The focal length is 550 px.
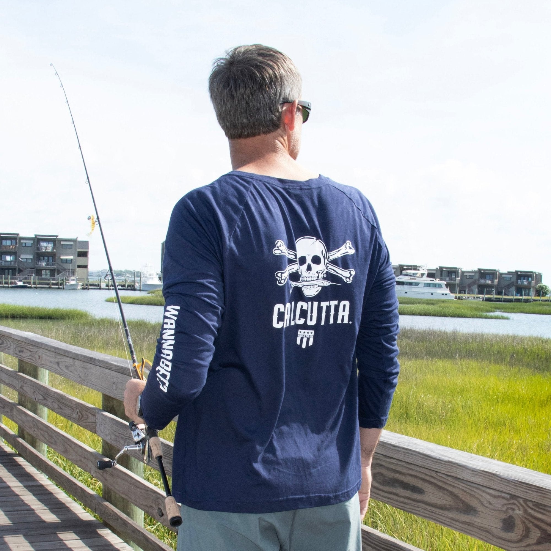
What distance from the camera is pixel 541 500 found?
1.21 m

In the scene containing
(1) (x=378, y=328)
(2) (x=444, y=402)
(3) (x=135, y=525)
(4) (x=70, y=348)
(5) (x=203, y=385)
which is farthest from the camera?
(2) (x=444, y=402)

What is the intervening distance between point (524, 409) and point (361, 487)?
7.18 metres

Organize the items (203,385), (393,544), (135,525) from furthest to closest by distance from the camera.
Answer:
(135,525) > (393,544) > (203,385)

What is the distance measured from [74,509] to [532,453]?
4116 millimetres

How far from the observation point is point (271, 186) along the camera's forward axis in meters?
1.17

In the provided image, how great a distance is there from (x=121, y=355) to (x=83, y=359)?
9148 mm

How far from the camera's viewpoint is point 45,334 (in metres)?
15.9

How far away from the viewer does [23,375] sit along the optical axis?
13.8 feet

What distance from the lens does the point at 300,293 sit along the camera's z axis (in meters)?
1.16

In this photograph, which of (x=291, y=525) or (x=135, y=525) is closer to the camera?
(x=291, y=525)

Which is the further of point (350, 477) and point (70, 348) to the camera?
point (70, 348)

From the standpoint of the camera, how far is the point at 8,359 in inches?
439

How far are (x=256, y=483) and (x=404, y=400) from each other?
7.05 meters

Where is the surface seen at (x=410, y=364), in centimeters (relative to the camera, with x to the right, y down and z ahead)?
(301, 198, 1216)

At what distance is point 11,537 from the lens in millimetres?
2900

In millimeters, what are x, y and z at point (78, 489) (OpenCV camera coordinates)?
(-1179, 1281, 3266)

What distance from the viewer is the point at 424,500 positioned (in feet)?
4.92

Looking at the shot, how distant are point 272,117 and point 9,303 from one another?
132ft

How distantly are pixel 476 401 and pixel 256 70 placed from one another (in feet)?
26.0

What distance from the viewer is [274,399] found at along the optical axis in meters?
1.12

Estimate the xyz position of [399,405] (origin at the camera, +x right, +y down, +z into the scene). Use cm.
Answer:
(172, 180, 759)

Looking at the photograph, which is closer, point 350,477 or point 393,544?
point 350,477
